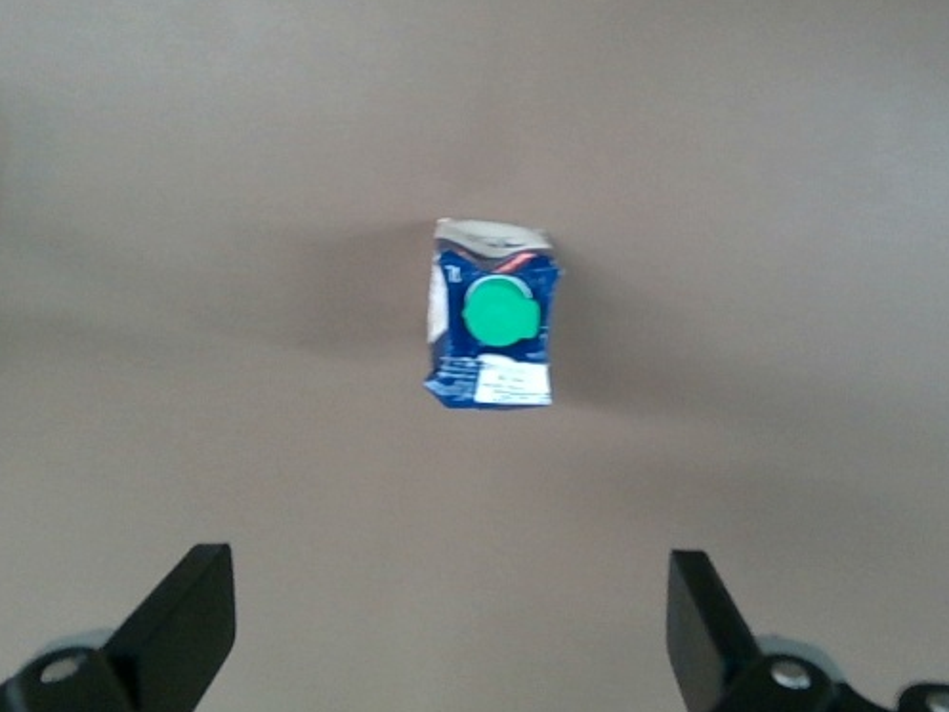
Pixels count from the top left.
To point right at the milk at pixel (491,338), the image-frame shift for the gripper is up.
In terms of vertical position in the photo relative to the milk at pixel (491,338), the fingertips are further down.
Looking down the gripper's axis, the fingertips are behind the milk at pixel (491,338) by 19.0 centimetres.
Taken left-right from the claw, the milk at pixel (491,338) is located 0.5 centimetres right.
